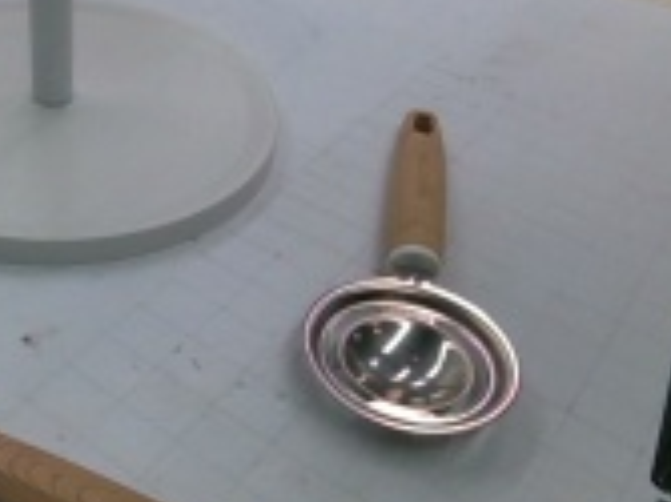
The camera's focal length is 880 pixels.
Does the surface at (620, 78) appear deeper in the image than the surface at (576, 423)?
yes
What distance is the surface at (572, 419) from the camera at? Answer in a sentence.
Relative to the camera, the surface at (572, 419) sits at a depth of 31.8 cm.
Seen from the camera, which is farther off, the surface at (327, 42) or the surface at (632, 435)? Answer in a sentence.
Of the surface at (327, 42) and the surface at (632, 435), the more remote from the camera is the surface at (327, 42).
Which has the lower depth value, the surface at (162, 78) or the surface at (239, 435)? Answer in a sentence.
Of the surface at (162, 78) and the surface at (239, 435), nearest the camera position is the surface at (239, 435).
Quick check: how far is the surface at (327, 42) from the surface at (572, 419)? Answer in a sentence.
The straight-line distance between the surface at (327, 42) and the surface at (572, 419) is 26.7 cm.
